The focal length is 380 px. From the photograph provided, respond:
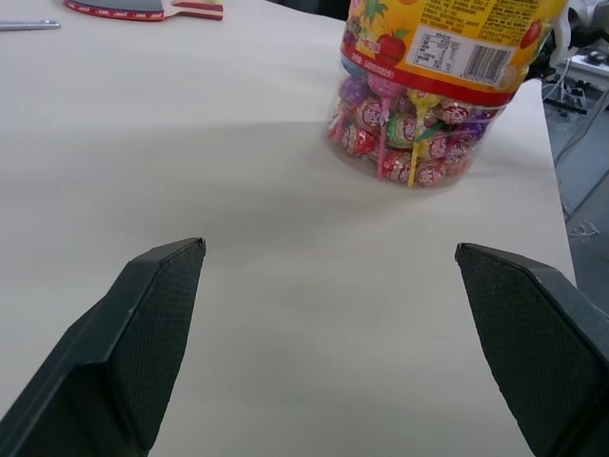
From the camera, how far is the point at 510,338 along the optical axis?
7.6 cm

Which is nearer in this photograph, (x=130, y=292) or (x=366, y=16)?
(x=130, y=292)

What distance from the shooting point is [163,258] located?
0.252 feet

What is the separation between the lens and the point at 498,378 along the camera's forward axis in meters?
0.08

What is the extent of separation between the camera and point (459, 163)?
10.48 inches

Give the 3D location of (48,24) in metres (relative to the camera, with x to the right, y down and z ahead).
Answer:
(-0.267, -0.212, 0.388)

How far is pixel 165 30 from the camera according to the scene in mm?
461

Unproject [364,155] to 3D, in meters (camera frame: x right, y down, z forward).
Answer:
(0.043, -0.052, 0.272)

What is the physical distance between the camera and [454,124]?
0.24 meters

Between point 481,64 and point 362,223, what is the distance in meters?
0.11

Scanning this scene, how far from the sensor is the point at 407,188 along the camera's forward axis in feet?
0.88

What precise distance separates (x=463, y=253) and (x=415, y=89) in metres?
0.16

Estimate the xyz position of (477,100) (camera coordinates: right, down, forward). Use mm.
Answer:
(105, -78, 229)

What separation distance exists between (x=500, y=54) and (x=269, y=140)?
6.33 inches

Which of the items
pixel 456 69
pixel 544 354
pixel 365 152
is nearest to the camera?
pixel 544 354

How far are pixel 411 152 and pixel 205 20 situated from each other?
1.433 ft

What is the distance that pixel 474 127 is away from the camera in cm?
24.6

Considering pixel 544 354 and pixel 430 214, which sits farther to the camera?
pixel 430 214

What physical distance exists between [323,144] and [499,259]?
230mm

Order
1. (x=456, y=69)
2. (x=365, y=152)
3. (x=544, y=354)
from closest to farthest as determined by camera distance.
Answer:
(x=544, y=354) < (x=456, y=69) < (x=365, y=152)

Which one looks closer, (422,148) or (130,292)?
(130,292)

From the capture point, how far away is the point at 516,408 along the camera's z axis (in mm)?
72

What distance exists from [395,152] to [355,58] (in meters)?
0.07
